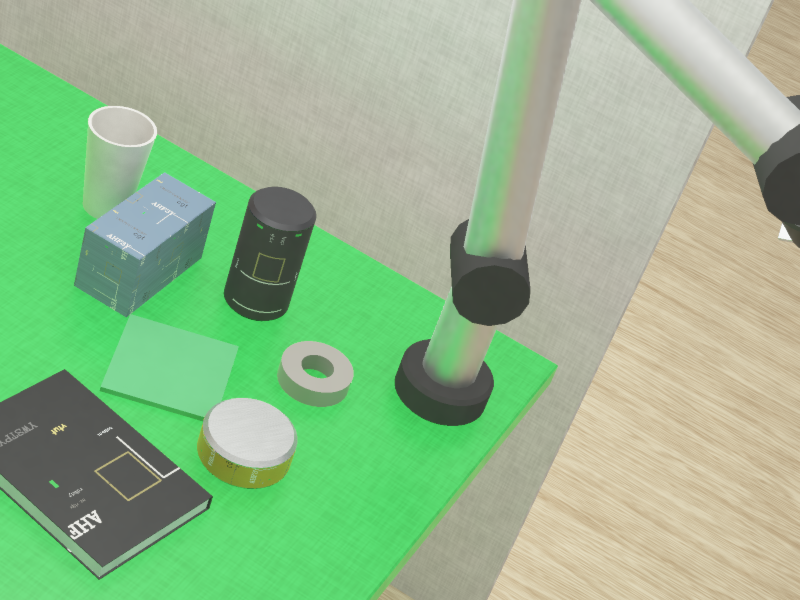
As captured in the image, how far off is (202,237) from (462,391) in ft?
0.995

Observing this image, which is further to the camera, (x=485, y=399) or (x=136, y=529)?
(x=485, y=399)

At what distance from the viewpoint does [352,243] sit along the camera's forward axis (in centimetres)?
202.2

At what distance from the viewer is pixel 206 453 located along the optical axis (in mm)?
1445

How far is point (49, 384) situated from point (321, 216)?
0.630 m

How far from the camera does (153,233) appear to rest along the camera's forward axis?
156.6 cm

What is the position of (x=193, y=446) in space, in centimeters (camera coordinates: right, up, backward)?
(-18.3, -13.0, -147.4)

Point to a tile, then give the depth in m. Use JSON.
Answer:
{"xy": [169, 368], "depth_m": 1.533}

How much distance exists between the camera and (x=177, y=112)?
6.749 ft

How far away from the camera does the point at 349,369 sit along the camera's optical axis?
5.184 ft

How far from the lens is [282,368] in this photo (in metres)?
1.558

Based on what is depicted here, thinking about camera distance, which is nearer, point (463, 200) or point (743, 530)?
point (463, 200)

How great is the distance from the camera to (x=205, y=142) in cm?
205.8

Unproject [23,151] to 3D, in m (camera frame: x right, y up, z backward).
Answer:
(-0.391, 0.154, -1.727)

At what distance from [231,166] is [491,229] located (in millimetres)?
671

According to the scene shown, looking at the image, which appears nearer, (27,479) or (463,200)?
(27,479)

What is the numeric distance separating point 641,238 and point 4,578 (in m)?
0.826

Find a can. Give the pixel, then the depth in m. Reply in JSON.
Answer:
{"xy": [269, 253], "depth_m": 1.568}

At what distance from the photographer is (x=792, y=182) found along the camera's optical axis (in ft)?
4.145
